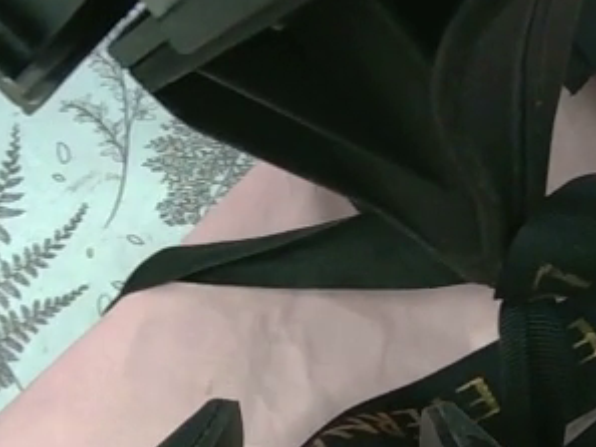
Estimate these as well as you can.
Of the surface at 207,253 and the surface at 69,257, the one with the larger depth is the surface at 69,257.
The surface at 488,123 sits 124 millimeters from the camera.
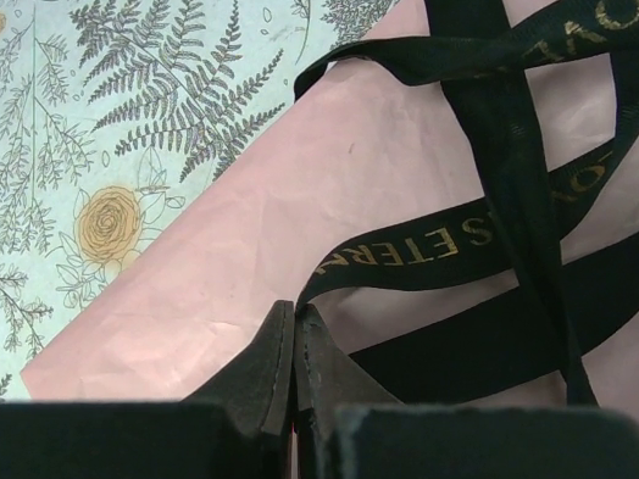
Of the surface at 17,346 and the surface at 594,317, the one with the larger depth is the surface at 17,346.
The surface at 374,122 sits 175 millimeters from the camera.
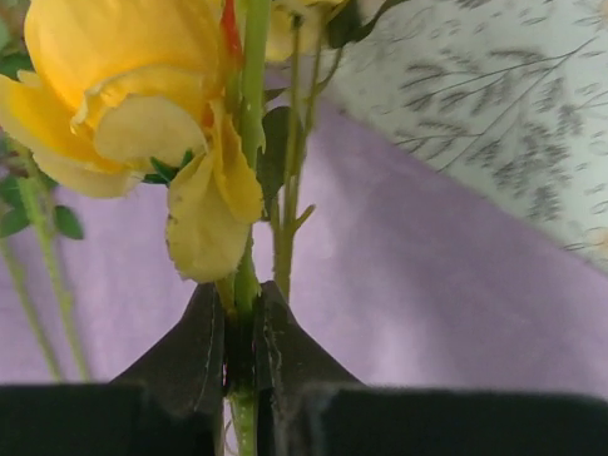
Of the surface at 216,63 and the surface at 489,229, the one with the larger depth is the surface at 489,229.
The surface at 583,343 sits 282 millimeters from the camera.
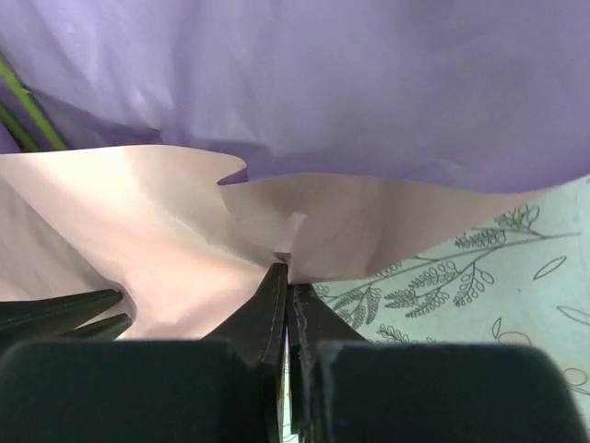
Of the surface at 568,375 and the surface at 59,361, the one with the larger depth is the surface at 568,375.
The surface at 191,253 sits 175 millimeters from the camera.
